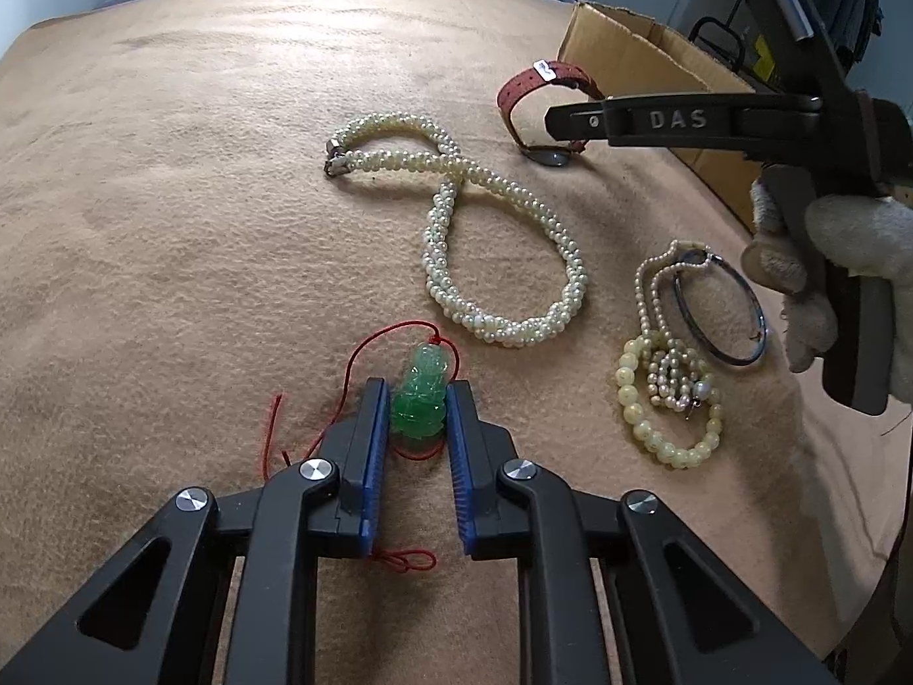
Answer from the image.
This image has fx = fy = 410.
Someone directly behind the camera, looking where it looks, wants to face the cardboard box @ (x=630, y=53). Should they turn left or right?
right
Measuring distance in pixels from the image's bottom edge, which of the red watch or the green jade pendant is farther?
the red watch
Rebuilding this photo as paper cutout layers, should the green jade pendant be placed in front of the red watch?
yes
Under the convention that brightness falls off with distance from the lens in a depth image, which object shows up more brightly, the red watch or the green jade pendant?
the green jade pendant
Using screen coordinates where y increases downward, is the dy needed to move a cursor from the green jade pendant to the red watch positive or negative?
negative
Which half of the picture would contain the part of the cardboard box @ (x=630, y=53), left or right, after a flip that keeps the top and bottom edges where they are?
left
